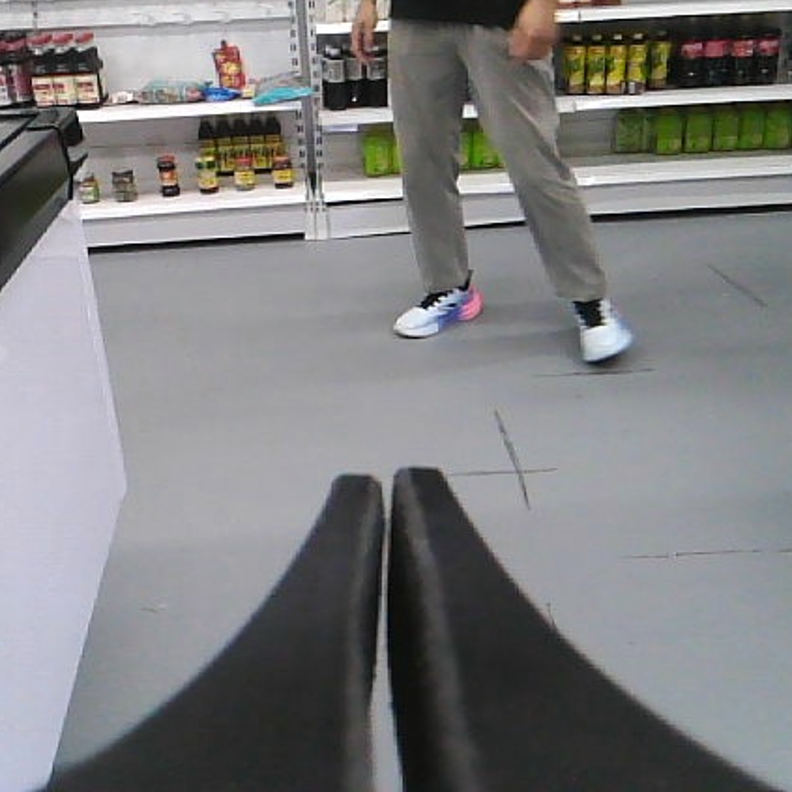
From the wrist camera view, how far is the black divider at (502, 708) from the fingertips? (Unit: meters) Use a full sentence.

Measured from the fingertips, the black divider at (502, 708) is 0.052 meters away.

